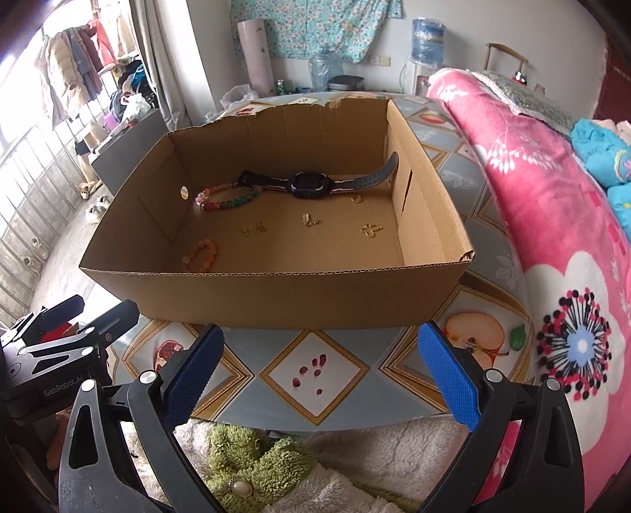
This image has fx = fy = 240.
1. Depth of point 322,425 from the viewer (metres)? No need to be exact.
Roughly 0.15 metres from the viewpoint.
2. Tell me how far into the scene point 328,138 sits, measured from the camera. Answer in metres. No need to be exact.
Estimated at 0.27 metres.
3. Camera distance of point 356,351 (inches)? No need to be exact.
7 inches, roughly.
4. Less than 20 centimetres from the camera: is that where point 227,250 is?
Nope.
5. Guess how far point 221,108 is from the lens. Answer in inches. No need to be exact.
That's 56 inches.
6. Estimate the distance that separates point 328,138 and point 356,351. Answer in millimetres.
Approximately 240 millimetres.
